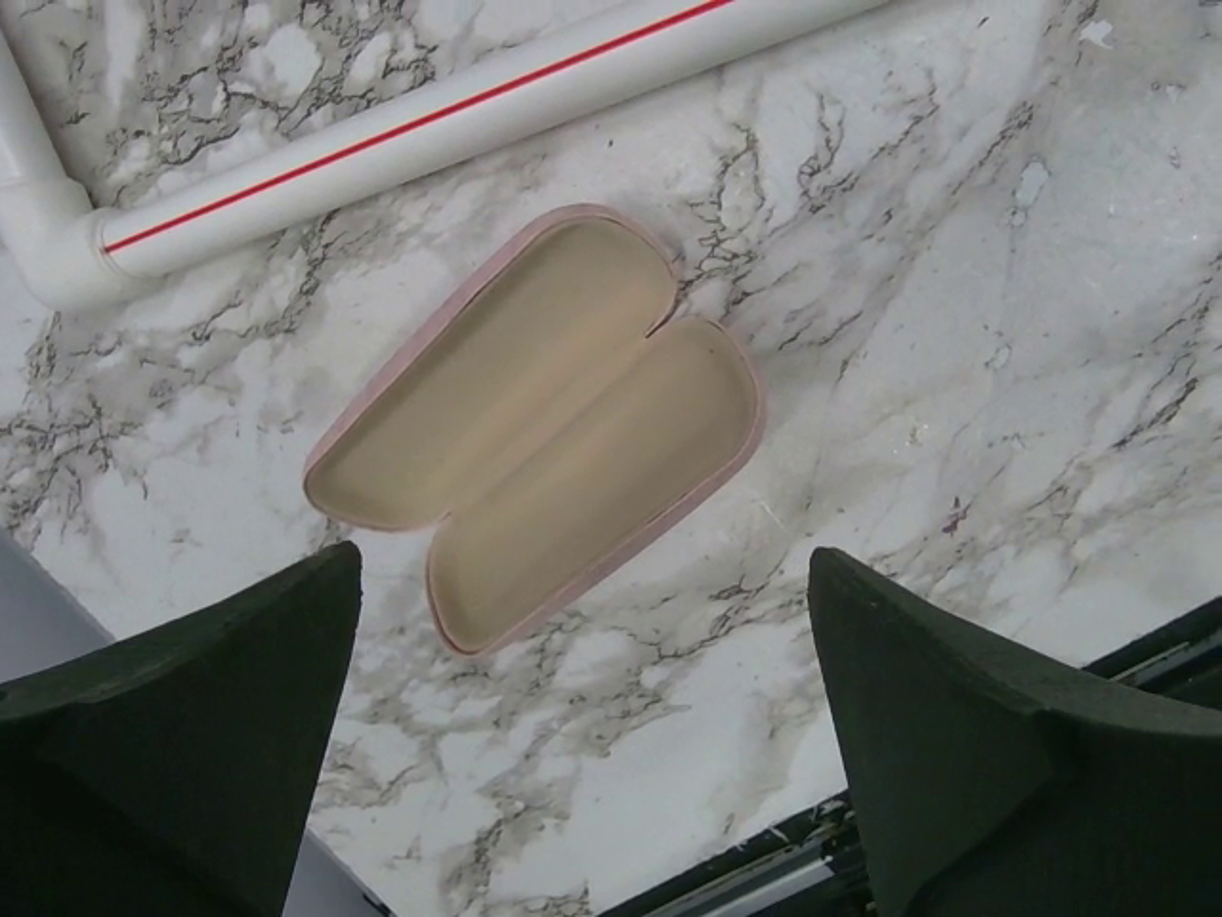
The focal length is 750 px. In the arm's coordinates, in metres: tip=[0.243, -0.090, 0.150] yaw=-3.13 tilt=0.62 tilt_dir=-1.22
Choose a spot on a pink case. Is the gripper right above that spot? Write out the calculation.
Pink case: pixel (554, 421)
Going straight down, the gripper lands at: (681, 419)
Gap right in the image ≈ -0.051 m
Gap up in the image ≈ -0.005 m
Image right, in the arm's axes = (cos(yaw), sin(yaw)) = (cos(-3.13), sin(-3.13)) = (-1.000, -0.012)
Image up, in the arm's axes = (-sin(yaw), cos(yaw)) = (0.012, -1.000)
Move = gap right × image right + gap up × image up = -0.051 × (-1.000, -0.012) + (-0.005) × (0.012, -1.000) = (0.051, 0.006) m
Goal = tip + move = (0.243, -0.090) + (0.051, 0.006) = (0.294, -0.084) m
Length of the move = √(0.051² + 0.006²) = 0.051 m
Lined up (within 0.02 m)? 0.051 ≥ 0.02, so no
